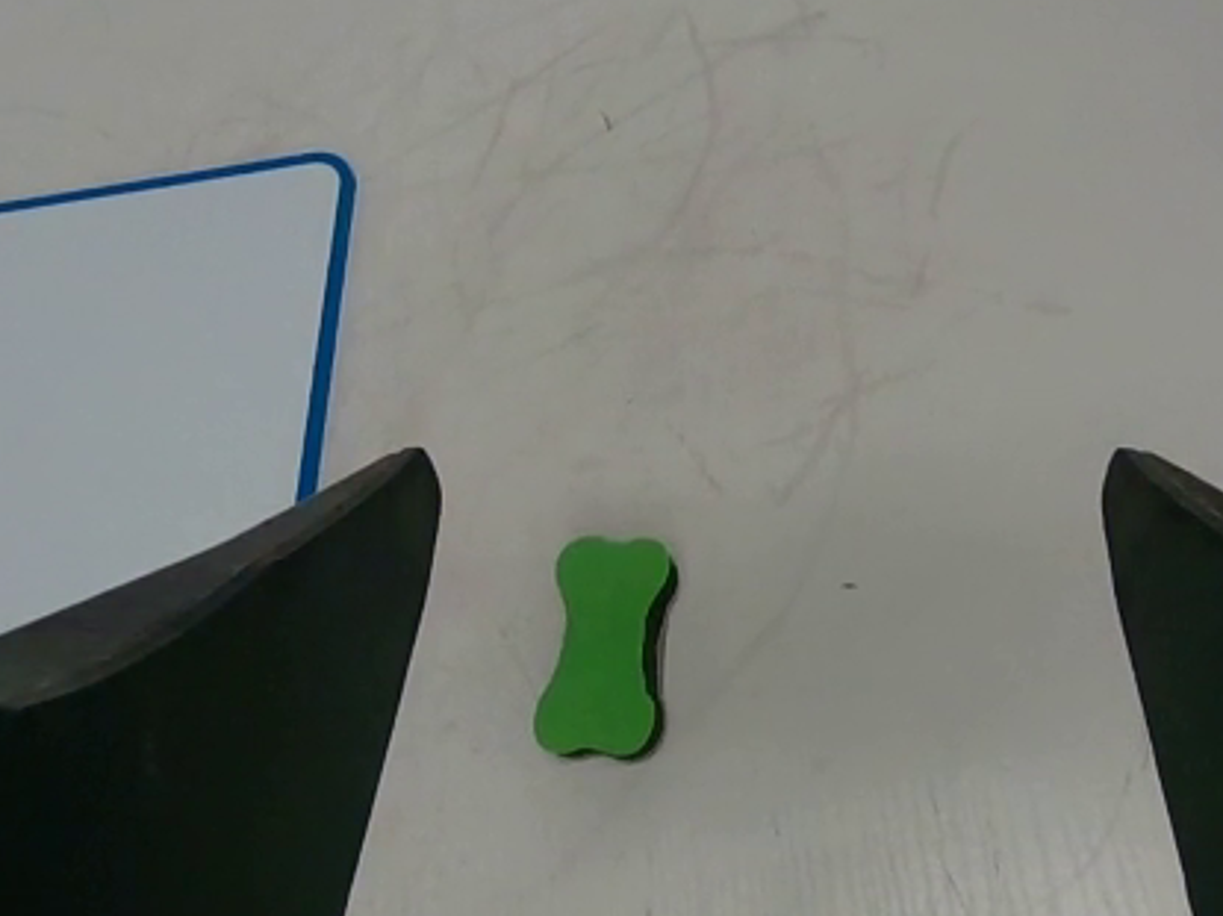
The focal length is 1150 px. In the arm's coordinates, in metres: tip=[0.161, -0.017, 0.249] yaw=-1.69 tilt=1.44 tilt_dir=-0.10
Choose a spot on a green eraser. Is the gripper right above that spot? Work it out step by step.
Green eraser: pixel (599, 705)
Where the gripper would land: (862, 798)
Error right in the image: about -0.084 m
Error up in the image: about 0.029 m
Image right, in the arm's axes = (cos(yaw), sin(yaw)) = (cos(-1.69), sin(-1.69)) = (-0.119, -0.993)
Image up, in the arm's axes = (-sin(yaw), cos(yaw)) = (0.993, -0.119)
Move = error right * image right + error up * image up = -0.084 * (-0.119, -0.993) + 0.029 * (0.993, -0.119) = (0.039, 0.080) m
New position = tip + move = (0.161, -0.017) + (0.039, 0.080) = (0.200, 0.063) m
Length of the move = sqrt(0.039^2 + 0.080^2) = 0.089 m
Lined up (within 0.02 m)? 0.089 >= 0.02, so no
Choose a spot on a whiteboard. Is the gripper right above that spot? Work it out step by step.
Whiteboard: pixel (95, 390)
Where the gripper would land: (862, 798)
Error right in the image: about -0.313 m
Error up in the image: about 0.167 m
Image right, in the arm's axes = (cos(yaw), sin(yaw)) = (cos(-1.69), sin(-1.69)) = (-0.119, -0.993)
Image up, in the arm's axes = (-sin(yaw), cos(yaw)) = (0.993, -0.119)
Move = error right * image right + error up * image up = -0.313 * (-0.119, -0.993) + 0.167 * (0.993, -0.119) = (0.203, 0.291) m
New position = tip + move = (0.161, -0.017) + (0.203, 0.291) = (0.364, 0.274) m
Length of the move = sqrt(0.203^2 + 0.291^2) = 0.355 m
Lined up (within 0.02 m)? 0.355 >= 0.02, so no
